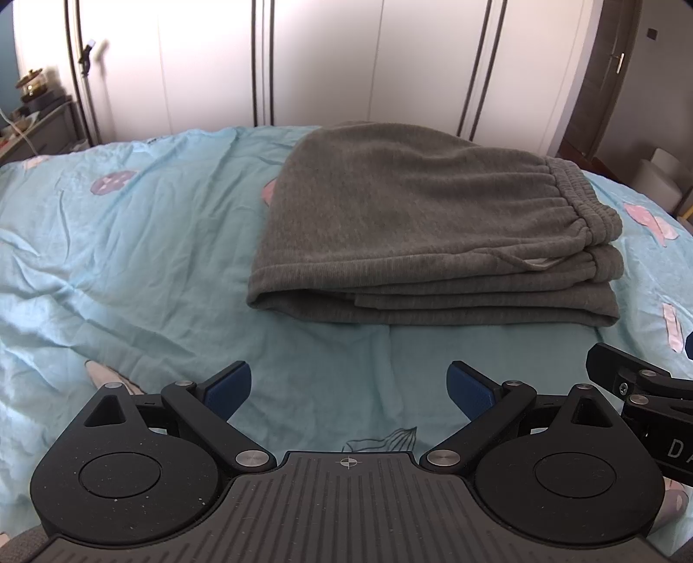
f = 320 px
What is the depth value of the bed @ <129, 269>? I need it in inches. About 9.8 inches from the camera.
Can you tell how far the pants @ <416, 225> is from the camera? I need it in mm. Around 258 millimeters.
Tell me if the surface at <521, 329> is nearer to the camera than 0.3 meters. Yes.
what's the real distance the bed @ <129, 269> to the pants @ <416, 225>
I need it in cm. Somewhere around 25.9 centimeters.
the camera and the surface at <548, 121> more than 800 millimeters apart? Yes.
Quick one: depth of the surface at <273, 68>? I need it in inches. Around 36.0 inches.
